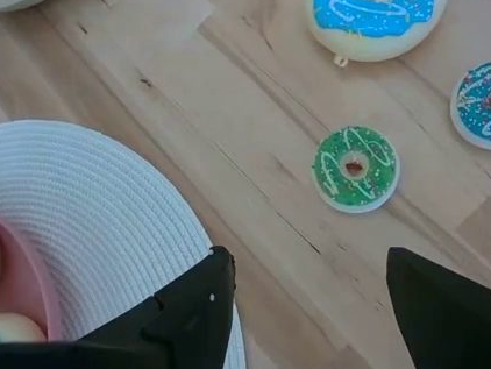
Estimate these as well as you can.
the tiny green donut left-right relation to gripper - right
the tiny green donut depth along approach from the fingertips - 4.3 inches
